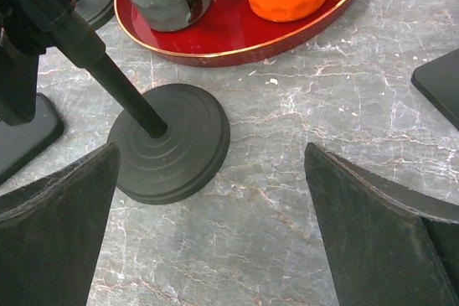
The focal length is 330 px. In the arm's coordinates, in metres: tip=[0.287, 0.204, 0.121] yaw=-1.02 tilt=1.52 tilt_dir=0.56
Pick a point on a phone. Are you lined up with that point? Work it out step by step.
Phone: at (1, 151)
Where the gripper would land if it went straight down: (255, 223)
Offset right in the picture: about -0.253 m
Offset up in the picture: about 0.092 m
Picture right, in the arm's axes = (cos(yaw), sin(yaw)) = (cos(-1.02), sin(-1.02)) = (0.523, -0.852)
Picture up, in the arm's axes = (-sin(yaw), cos(yaw)) = (0.852, 0.523)
Move = offset right * picture right + offset up * picture up = -0.253 * (0.523, -0.852) + 0.092 * (0.852, 0.523) = (-0.054, 0.264) m
New position = tip + move = (0.287, 0.204) + (-0.054, 0.264) = (0.233, 0.468) m
Length of the move = sqrt((-0.054)^2 + 0.264^2) = 0.269 m
Lined up (within 0.02 m)? 0.269 >= 0.02, so no
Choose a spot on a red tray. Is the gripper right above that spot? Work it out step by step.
Red tray: at (229, 35)
Where the gripper would land if it went straight down: (255, 223)
Offset right in the picture: about -0.009 m
Offset up in the picture: about 0.190 m
Picture right, in the arm's axes = (cos(yaw), sin(yaw)) = (cos(-1.02), sin(-1.02)) = (0.523, -0.852)
Picture up, in the arm's axes = (-sin(yaw), cos(yaw)) = (0.852, 0.523)
Move = offset right * picture right + offset up * picture up = -0.009 * (0.523, -0.852) + 0.190 * (0.852, 0.523) = (0.157, 0.107) m
New position = tip + move = (0.287, 0.204) + (0.157, 0.107) = (0.444, 0.311) m
Length of the move = sqrt(0.157^2 + 0.107^2) = 0.190 m
Lined up (within 0.02 m)? 0.190 >= 0.02, so no
